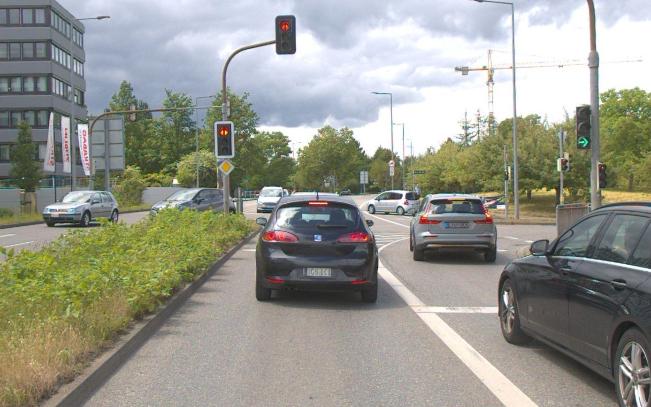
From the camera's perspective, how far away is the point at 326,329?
8491mm

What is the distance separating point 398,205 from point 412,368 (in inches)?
1693

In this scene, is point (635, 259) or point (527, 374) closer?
point (635, 259)

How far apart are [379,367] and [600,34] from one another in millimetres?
10754

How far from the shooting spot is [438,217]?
53.9ft

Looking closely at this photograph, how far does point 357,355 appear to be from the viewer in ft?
23.8

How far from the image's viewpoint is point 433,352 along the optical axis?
7404mm

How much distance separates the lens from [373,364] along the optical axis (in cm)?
693

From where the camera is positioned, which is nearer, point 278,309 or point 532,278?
point 532,278

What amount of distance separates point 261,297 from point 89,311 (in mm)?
3817

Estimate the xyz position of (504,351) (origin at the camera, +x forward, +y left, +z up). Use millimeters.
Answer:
(7512, -1760, -1388)

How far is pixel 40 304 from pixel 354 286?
169 inches

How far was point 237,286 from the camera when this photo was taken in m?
12.3

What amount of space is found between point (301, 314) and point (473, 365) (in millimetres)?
3136

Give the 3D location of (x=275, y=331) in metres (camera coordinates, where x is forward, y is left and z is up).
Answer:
(8.42, 0.56, -1.35)

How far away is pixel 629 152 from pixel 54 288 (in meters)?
67.4

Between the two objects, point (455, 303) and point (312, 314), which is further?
point (455, 303)

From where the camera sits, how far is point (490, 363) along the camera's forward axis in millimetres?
6911

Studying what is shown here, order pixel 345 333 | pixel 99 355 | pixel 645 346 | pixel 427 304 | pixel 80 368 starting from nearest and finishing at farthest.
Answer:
1. pixel 645 346
2. pixel 80 368
3. pixel 99 355
4. pixel 345 333
5. pixel 427 304

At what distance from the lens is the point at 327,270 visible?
10.1 m

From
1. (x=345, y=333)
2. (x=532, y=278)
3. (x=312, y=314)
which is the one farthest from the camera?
(x=312, y=314)

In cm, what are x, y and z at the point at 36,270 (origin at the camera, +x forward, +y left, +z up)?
(905, 348, -77)

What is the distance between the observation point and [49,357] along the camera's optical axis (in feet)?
18.3
